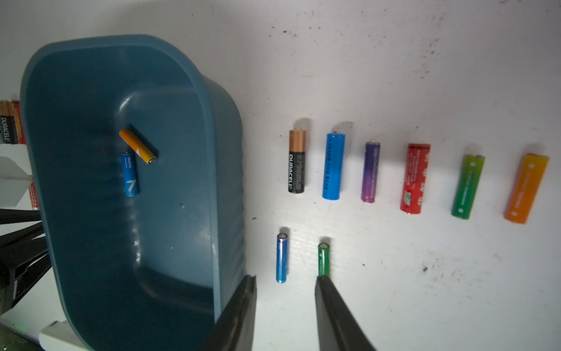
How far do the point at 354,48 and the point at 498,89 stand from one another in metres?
0.097

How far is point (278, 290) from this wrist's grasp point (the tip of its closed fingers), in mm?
116

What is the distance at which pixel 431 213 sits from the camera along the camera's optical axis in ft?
0.496

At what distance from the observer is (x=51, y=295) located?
0.288 meters

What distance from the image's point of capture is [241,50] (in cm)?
16.3

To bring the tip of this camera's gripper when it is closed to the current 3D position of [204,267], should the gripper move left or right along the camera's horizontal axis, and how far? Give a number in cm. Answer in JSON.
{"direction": "left", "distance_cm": 8.2}

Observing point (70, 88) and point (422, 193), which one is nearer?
point (422, 193)

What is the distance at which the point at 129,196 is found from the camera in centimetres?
20.9

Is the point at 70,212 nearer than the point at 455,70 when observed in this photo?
No

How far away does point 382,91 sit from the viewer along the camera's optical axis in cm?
14.5

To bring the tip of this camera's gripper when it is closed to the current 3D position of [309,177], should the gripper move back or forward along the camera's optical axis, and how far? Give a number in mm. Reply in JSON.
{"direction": "forward", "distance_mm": 73}

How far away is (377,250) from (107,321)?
26.6cm

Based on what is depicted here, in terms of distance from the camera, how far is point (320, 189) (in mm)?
168

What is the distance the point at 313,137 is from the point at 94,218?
229 millimetres

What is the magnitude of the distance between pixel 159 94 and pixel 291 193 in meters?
0.151

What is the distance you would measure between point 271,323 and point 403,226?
0.159m

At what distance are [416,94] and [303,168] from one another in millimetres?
94

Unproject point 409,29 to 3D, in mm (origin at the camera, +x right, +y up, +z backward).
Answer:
(89, 93, -135)

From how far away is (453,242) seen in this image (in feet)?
0.496

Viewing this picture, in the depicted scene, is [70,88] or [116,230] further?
[116,230]

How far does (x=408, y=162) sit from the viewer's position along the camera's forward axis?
14.2cm

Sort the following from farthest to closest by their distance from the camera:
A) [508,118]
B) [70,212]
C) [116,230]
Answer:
[116,230], [70,212], [508,118]

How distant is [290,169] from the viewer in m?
0.159

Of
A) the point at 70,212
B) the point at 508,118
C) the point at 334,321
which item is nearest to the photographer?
the point at 334,321

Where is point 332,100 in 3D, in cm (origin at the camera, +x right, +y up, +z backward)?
(4.0, 5.4, -15.4)

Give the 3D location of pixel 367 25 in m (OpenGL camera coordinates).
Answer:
(0.062, 0.099, -0.140)

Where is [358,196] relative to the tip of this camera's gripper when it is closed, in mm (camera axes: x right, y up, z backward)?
(63, 35, -66)
